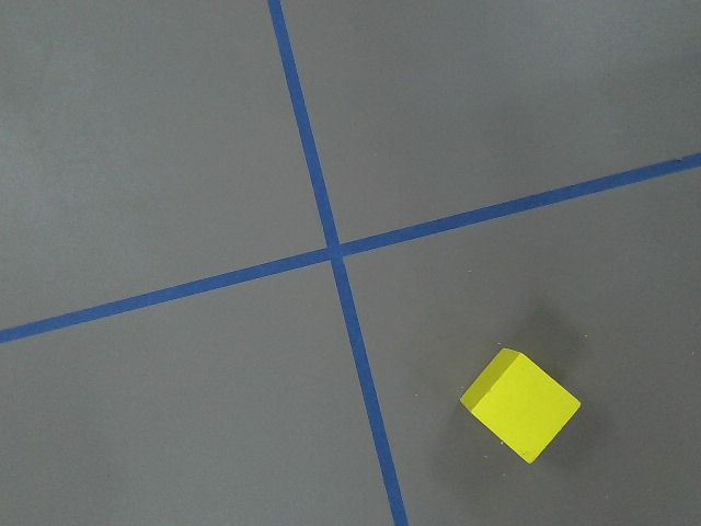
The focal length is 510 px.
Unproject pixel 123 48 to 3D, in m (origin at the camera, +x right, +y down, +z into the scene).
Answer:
(-0.186, -0.177, 0.415)

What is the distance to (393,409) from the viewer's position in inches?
14.67

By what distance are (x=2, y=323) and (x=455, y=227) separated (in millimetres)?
360

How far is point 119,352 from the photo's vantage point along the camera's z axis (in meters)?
0.389

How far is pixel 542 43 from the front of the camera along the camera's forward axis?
0.395m

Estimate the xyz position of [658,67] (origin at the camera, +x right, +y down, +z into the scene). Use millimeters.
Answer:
(236, -152, 388)

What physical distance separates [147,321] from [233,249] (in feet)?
0.283

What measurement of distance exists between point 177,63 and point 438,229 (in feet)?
0.816

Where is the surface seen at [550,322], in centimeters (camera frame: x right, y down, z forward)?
(14.6, 4.2, 37.3)

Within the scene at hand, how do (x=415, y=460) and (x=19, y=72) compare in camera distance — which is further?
(x=19, y=72)

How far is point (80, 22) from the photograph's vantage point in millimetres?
420

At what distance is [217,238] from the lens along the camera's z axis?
0.394m

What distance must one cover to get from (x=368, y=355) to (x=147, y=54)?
301 millimetres

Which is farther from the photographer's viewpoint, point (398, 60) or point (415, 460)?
point (398, 60)

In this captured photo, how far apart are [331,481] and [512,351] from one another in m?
0.160

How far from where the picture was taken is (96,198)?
0.403 meters

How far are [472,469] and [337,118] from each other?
281mm

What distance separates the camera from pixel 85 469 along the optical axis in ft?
1.251

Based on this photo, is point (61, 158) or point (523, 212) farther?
point (61, 158)

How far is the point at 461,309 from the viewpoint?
377 millimetres

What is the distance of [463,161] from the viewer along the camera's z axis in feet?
1.276
